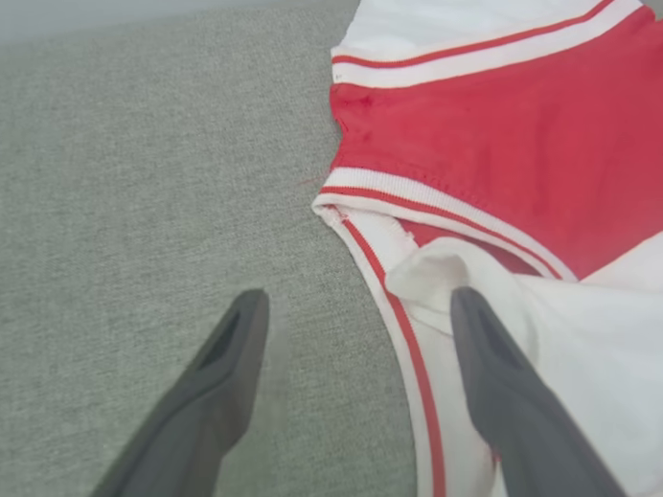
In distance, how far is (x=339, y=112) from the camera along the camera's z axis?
210mm

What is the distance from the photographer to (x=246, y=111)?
0.23m

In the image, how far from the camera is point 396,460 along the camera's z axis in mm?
136

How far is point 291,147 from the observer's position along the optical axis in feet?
0.69

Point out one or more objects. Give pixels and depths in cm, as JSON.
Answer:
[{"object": "collar", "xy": [437, 203], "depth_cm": 17.7}]

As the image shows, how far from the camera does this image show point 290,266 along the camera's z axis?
6.89 inches

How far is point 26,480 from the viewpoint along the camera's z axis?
142 mm

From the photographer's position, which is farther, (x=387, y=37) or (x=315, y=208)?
(x=387, y=37)

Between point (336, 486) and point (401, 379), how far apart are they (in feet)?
0.12

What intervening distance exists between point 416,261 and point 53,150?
0.17 metres

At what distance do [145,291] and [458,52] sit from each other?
17.3 cm

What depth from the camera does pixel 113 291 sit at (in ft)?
0.57

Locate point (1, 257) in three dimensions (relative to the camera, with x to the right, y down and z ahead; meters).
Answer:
(-0.126, 0.003, 0.189)

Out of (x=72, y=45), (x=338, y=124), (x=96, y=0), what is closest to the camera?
(x=338, y=124)

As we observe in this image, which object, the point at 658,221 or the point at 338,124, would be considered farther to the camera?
the point at 338,124

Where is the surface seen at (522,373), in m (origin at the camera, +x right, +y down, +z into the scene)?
(0.033, 0.021, 0.075)

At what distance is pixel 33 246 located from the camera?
19.0 cm

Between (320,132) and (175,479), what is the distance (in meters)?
0.17
